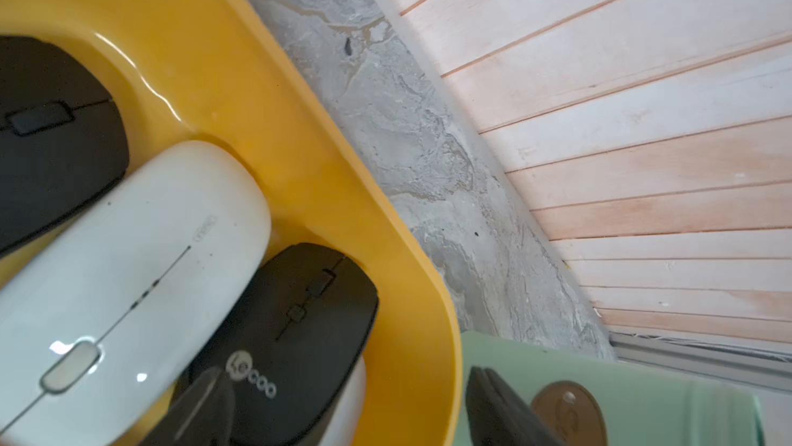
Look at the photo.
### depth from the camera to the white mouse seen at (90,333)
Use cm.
~10.2 centimetres.

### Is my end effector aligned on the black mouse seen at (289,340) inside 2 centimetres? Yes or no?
No.

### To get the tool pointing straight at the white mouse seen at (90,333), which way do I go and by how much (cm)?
Left 7.5 centimetres; up 0.7 centimetres.

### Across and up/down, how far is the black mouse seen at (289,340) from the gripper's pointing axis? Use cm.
Left 2.5 centimetres; down 2.4 centimetres.

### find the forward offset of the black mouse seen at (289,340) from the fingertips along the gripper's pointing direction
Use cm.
~3.6 centimetres.

